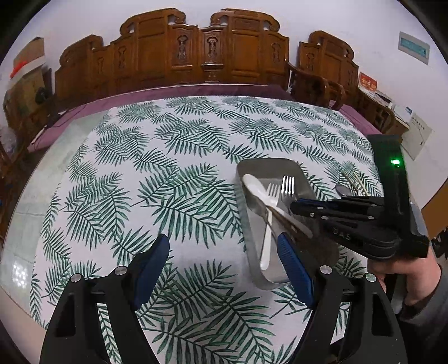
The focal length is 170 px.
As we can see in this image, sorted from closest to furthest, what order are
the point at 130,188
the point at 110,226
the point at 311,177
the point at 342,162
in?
1. the point at 110,226
2. the point at 130,188
3. the point at 311,177
4. the point at 342,162

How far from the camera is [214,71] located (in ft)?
3.427

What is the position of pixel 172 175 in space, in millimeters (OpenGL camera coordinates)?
(-102, 32, -337)

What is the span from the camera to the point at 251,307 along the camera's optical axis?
0.630 feet

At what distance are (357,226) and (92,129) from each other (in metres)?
0.740

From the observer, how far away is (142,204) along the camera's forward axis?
11.33 inches

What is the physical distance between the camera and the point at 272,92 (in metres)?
1.026

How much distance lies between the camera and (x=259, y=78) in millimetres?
1093

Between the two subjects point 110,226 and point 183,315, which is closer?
point 183,315

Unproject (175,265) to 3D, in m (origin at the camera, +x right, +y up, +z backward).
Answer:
(-0.070, -0.108, -0.226)

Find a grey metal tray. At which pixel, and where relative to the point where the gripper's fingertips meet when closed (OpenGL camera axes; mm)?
(266, 162), offset (78, 85, -174)

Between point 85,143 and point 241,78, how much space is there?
112.6cm

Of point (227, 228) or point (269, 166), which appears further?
point (269, 166)

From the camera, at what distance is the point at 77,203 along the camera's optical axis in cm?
27.3

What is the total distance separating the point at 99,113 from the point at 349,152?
990 mm

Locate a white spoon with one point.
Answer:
[252, 182]

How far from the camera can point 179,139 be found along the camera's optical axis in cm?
41.3

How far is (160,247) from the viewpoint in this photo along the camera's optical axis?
10.6cm

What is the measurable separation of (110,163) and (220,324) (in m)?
0.404
